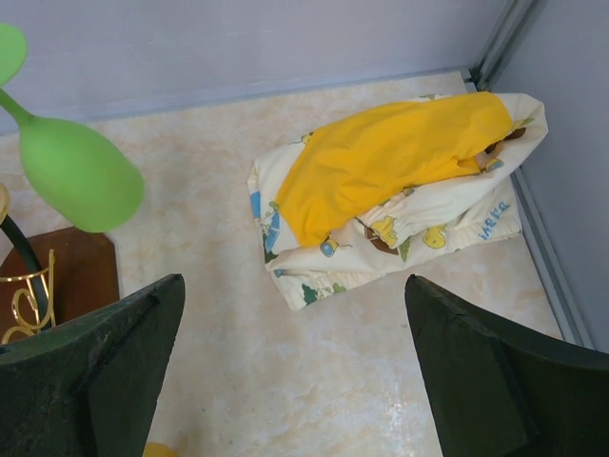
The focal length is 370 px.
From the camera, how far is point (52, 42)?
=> 44.2 centimeters
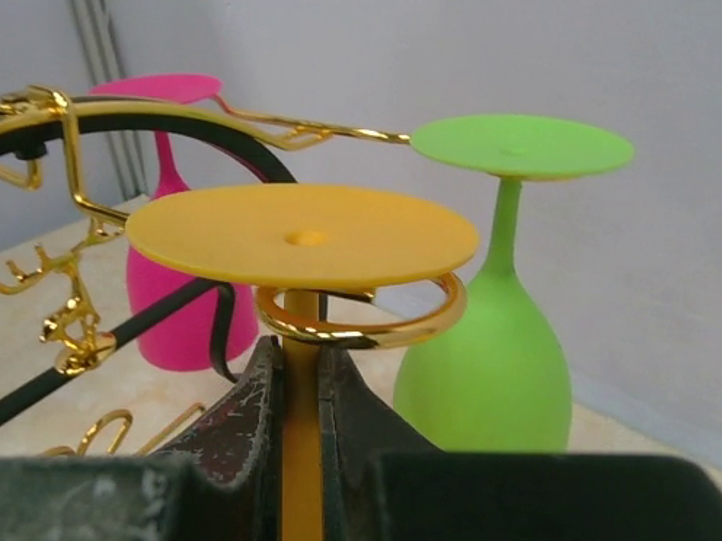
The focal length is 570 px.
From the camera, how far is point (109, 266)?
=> 63.9 centimeters
